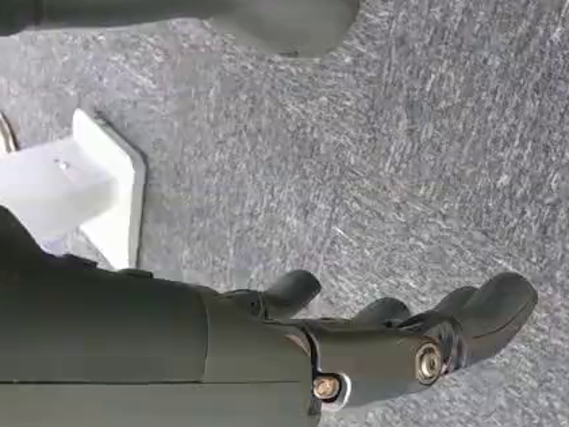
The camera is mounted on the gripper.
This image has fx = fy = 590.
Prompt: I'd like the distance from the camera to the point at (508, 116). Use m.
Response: 0.578

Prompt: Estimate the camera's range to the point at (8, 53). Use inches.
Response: 60.9

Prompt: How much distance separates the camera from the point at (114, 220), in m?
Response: 1.229

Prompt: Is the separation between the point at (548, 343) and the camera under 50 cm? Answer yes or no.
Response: no

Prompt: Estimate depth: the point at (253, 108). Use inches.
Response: 35.0

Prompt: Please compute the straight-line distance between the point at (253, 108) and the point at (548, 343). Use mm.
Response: 531

